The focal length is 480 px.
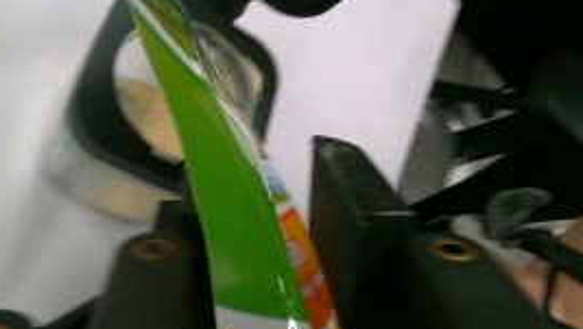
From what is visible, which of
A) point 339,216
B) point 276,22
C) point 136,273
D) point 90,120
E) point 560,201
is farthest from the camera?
point 560,201

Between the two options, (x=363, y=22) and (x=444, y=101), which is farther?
(x=444, y=101)

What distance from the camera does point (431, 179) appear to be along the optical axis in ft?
4.78

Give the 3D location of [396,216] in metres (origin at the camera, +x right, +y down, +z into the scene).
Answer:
(0.017, 0.009, 0.080)

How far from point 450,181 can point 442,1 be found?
1.13 meters

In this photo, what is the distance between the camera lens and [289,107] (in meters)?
0.31

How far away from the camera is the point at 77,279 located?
0.21 meters

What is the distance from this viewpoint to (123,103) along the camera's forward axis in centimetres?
15.8

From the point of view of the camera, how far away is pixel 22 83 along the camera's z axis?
0.699 ft

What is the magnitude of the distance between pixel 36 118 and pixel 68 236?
2.33 inches

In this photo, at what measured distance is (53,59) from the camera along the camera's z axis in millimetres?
225

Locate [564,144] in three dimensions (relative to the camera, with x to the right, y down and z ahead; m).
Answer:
(0.211, -0.015, 0.403)

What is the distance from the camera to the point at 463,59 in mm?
1552

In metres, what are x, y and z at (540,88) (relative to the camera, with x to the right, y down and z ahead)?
(0.187, -0.058, 0.390)

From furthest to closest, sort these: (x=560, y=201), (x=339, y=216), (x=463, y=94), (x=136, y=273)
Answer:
1. (x=463, y=94)
2. (x=560, y=201)
3. (x=339, y=216)
4. (x=136, y=273)

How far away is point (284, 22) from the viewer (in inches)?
12.89

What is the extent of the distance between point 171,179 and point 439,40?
0.34m

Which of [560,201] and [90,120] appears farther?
[560,201]

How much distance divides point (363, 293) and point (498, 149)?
154.4 cm

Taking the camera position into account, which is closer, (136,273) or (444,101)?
(136,273)

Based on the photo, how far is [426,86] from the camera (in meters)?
0.41

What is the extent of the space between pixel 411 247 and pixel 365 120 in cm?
28.1
